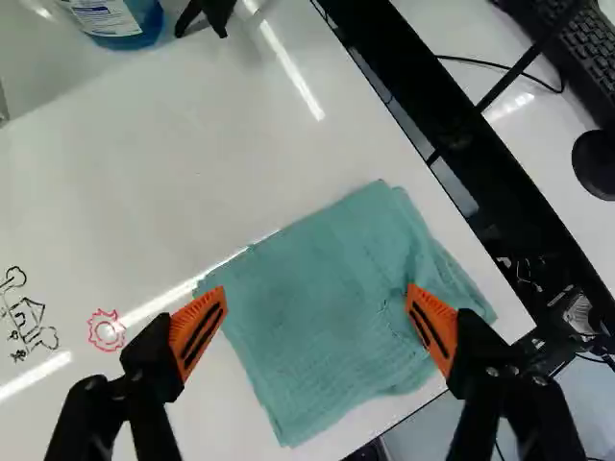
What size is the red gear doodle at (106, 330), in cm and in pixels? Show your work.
Real size ≈ 4.3 cm
Edges: (106, 311), (106, 351)
Apparent size = 351 - 311 = 40 px
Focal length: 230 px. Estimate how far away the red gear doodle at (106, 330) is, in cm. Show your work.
Depth = focal length * real size / apparent size = 230 * 4.3 / 40 = 24.7 cm
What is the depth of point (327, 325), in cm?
23.4
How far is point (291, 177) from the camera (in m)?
0.268
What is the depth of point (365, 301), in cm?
23.7
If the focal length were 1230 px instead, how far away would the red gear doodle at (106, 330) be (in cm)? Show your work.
Depth = focal length * real size / apparent size = 1230 * 4.3 / 40 = 132.2 cm
